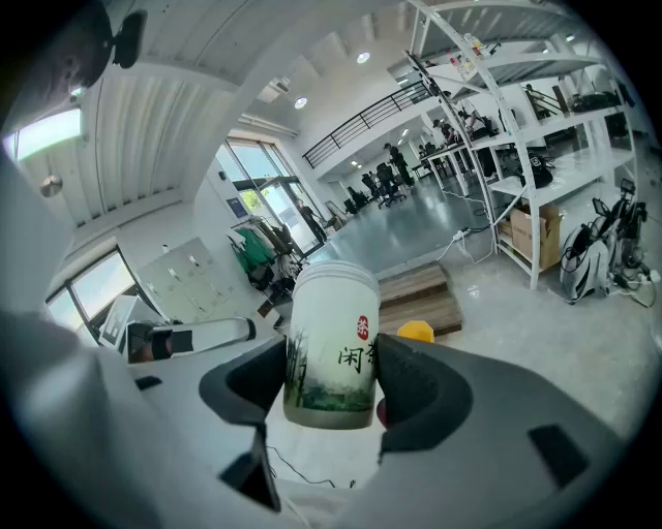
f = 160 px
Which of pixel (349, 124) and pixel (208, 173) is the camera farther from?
pixel (349, 124)

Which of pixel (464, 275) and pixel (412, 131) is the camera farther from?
pixel (412, 131)

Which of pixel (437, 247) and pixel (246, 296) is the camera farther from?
pixel (246, 296)

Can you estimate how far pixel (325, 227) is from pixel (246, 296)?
4.00 m

